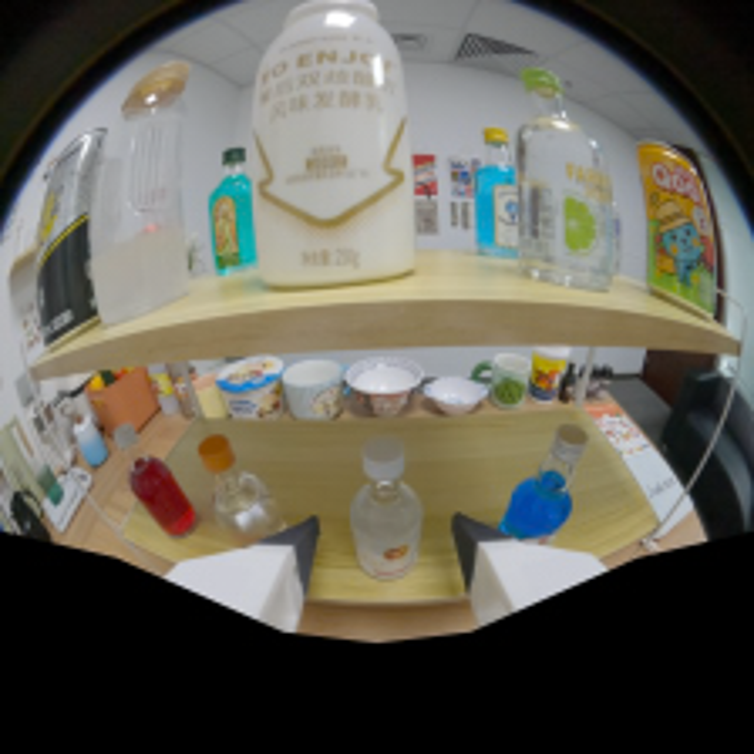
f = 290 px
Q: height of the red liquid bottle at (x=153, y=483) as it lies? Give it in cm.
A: 6.8
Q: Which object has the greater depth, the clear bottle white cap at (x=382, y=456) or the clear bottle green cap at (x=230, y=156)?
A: clear bottle green cap
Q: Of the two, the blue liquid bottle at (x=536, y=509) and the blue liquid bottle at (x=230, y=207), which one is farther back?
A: blue liquid bottle at (x=230, y=207)
